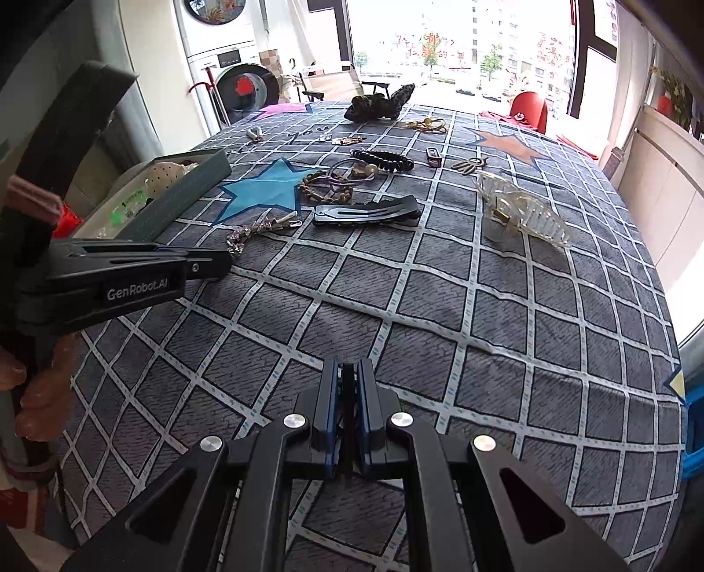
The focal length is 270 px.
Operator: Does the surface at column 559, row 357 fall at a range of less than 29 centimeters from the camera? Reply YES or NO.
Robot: YES
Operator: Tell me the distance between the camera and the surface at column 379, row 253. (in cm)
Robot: 17.8
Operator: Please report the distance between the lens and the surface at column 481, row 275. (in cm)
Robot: 15.8
